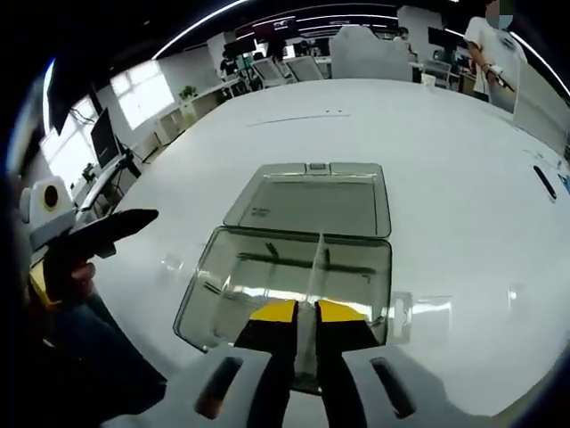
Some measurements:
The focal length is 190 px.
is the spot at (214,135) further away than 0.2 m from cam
yep

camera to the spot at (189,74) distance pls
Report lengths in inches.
Looks like 135.4 in.

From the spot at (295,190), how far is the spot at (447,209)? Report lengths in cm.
Close to 20.0 cm.

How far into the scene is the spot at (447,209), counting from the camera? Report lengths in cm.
Roughly 18.5 cm from the viewpoint.

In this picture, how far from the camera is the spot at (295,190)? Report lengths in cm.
That's 23.2 cm.

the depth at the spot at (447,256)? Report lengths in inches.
Looks like 5.9 in.

